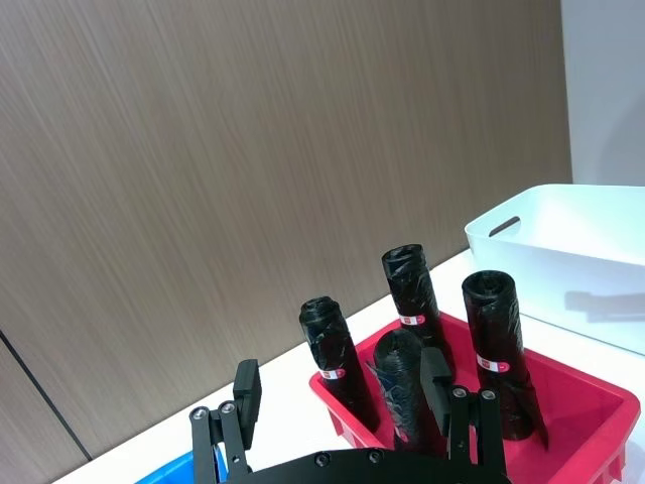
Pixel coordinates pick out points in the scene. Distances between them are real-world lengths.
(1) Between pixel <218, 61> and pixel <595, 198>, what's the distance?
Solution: 0.557m
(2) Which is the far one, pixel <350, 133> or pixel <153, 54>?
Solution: pixel <350, 133>
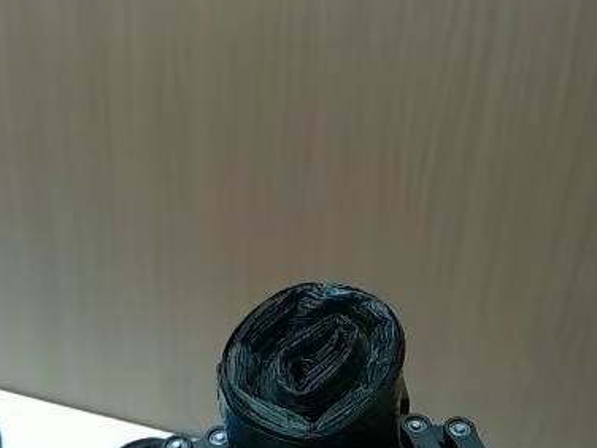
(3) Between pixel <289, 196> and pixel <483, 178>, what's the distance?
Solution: 0.142m
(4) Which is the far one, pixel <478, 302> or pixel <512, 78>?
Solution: pixel <478, 302>
